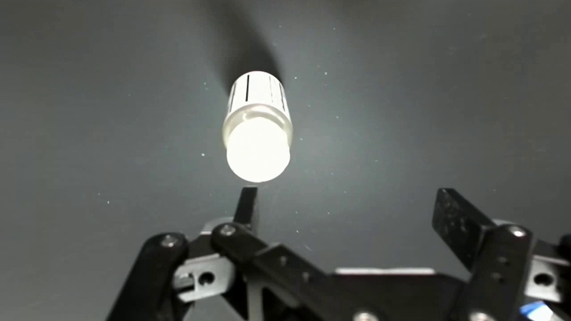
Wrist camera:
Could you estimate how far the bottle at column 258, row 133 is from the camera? 20.1 cm
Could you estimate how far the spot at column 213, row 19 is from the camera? 26.5 cm
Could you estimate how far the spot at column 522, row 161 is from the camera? 37.1 cm
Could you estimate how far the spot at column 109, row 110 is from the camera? 29.9 cm
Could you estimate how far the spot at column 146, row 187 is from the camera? 34.7 cm
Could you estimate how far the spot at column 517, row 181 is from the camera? 38.6 cm
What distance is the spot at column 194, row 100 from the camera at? 30.1 cm
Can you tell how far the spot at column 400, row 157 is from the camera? 35.3 cm
